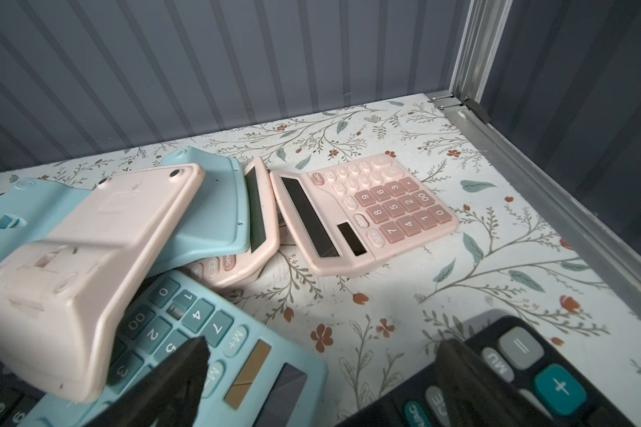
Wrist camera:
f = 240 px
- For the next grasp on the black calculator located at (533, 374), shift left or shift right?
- right
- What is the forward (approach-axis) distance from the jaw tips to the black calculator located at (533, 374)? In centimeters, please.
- 2.4 centimeters
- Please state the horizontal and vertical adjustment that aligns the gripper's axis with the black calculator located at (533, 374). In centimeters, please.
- right by 11.9 centimeters, down by 5.2 centimeters
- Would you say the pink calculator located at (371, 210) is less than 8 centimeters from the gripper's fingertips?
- no
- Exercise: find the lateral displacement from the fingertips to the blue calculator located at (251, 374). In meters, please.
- left by 0.044 meters
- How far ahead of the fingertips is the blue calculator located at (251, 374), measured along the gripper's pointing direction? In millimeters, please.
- 25 millimeters
